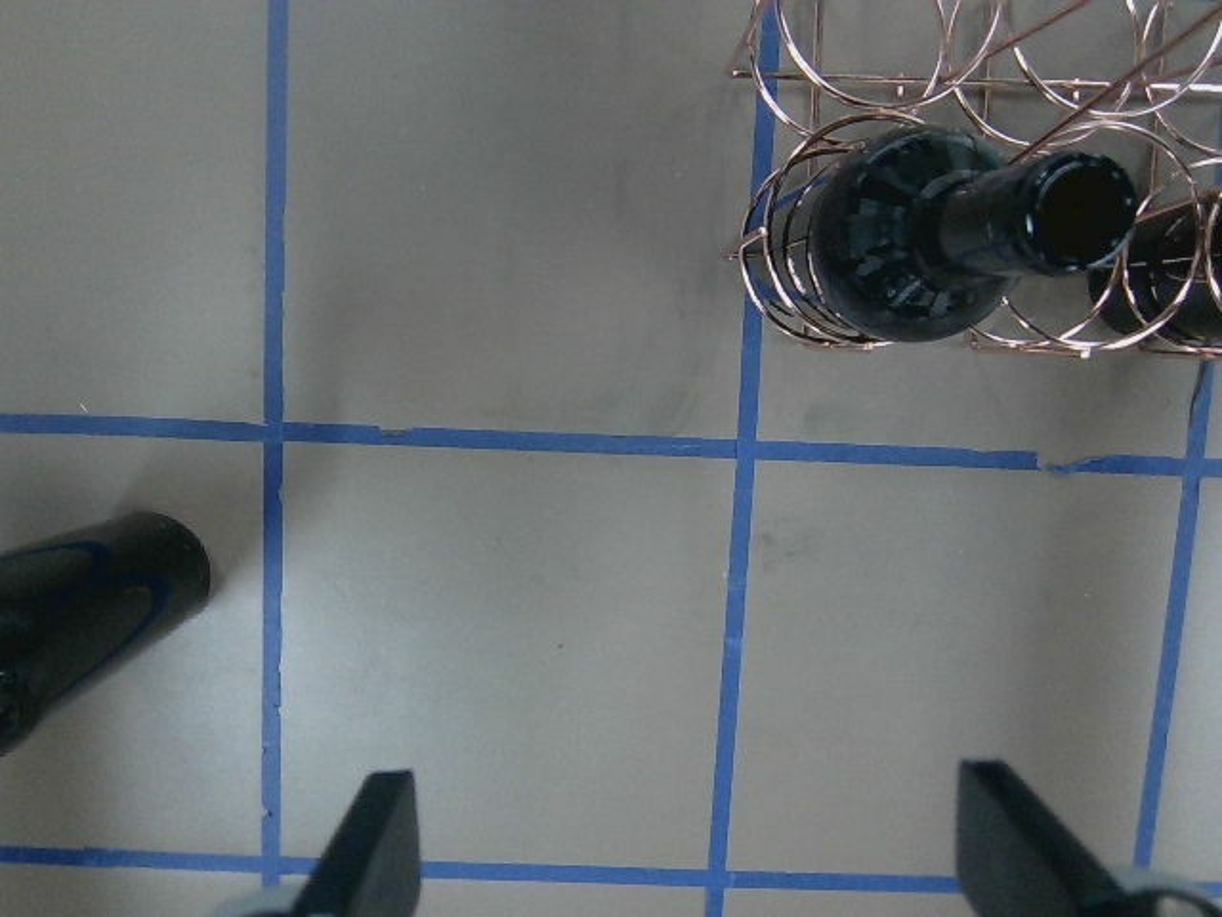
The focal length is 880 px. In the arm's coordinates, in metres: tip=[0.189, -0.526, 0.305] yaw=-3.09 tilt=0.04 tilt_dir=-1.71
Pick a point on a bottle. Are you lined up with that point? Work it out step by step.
Bottle: at (96, 593)
Spot straight below the gripper: (636, 536)
Gap right in the picture ≈ -0.229 m
Gap up in the picture ≈ -0.006 m
Picture right, in the arm's axes = (cos(yaw), sin(yaw)) = (cos(-3.09), sin(-3.09)) = (-0.999, -0.052)
Picture up, in the arm's axes = (-sin(yaw), cos(yaw)) = (0.052, -0.999)
Move = gap right × picture right + gap up × picture up = -0.229 × (-0.999, -0.052) + (-0.006) × (0.052, -0.999) = (0.228, 0.018) m
Goal = tip + move = (0.189, -0.526) + (0.228, 0.018) = (0.417, -0.508) m
Distance to move = √(0.228² + 0.018²) = 0.229 m
Lined up (within 0.02 m)? 0.229 ≥ 0.02, so no
